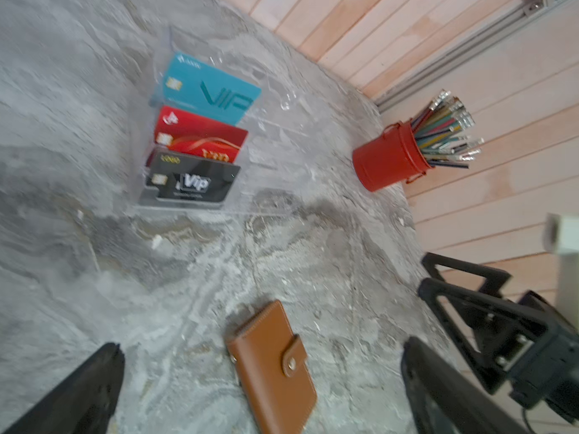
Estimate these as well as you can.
To get the teal credit card located at 199,89 out of the picture by the longest sideways route, do I slide it right or left?
(A) right
(B) left
A

The black VIP credit card located at 188,177 would fall on which page of a book spread, right or left, if the image is printed mirrored?
(A) right
(B) left
A

Taking the top-left corner as the origin, which would have the minimum y pixel coordinate, the black VIP credit card located at 188,177 or the teal credit card located at 199,89?
(A) the teal credit card
(B) the black VIP credit card
A

From the camera's perspective, if the gripper moves sideways to knock the black VIP credit card located at 188,177 aside, is the gripper side farthest from the black VIP credit card located at 188,177 its right or left?
(A) right
(B) left
A

Which way, right or left, is the correct direction to pan the camera to centre the teal credit card located at 199,89?
(A) left
(B) right
A

